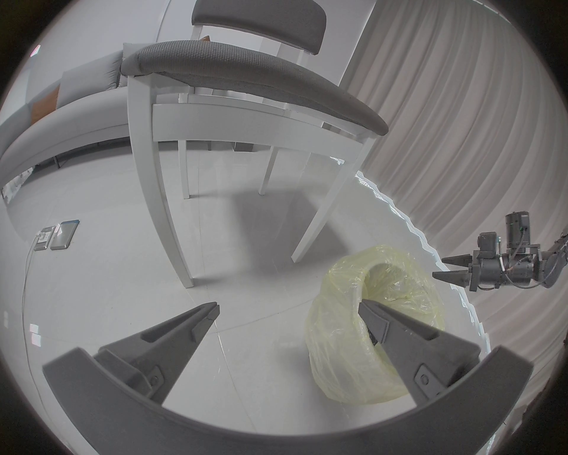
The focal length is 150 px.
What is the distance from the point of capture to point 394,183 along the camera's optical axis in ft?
3.903

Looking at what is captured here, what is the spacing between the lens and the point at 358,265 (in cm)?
24.6

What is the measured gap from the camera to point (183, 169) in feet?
1.514

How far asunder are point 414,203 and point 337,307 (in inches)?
55.13

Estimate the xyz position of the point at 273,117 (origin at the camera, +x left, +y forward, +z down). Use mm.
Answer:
(13, 155, -130)

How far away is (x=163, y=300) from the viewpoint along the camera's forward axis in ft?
0.965

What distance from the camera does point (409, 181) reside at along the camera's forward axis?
3.508 ft

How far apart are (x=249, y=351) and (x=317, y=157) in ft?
5.313

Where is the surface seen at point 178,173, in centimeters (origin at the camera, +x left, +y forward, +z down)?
(52.6, 64.4, -27.4)

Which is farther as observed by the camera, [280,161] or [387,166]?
[387,166]

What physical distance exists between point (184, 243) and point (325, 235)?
537mm

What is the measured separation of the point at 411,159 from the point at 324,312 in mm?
1491

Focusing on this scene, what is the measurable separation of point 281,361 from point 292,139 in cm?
44.5

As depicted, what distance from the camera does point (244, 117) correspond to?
142mm

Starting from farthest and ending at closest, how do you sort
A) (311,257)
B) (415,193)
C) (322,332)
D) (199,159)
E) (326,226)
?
(415,193) > (199,159) > (326,226) > (311,257) > (322,332)

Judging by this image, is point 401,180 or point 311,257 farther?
point 401,180

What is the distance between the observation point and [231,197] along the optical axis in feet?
2.091

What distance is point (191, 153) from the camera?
815 mm

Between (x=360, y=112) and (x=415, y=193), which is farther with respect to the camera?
(x=415, y=193)

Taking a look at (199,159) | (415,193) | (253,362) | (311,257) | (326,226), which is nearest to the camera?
(253,362)

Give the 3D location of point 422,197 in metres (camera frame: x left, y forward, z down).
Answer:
(-1.173, 1.006, -0.268)

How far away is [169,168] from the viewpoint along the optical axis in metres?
0.648

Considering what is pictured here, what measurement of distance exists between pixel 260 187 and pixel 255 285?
0.453 metres
